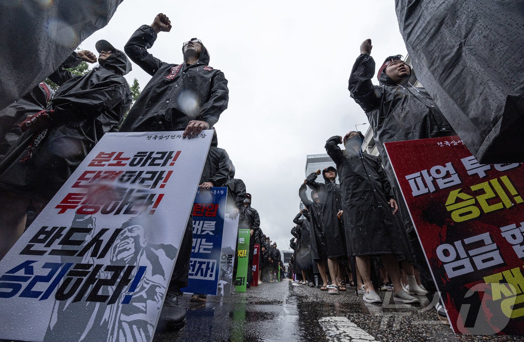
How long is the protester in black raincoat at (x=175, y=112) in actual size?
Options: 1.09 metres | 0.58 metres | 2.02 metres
2.02 metres
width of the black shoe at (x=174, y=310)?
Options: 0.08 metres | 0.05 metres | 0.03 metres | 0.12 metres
0.12 metres
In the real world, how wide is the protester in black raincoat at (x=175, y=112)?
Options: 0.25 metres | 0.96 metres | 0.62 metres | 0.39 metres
0.62 metres
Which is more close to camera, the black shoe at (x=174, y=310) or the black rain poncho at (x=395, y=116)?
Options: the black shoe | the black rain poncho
the black shoe
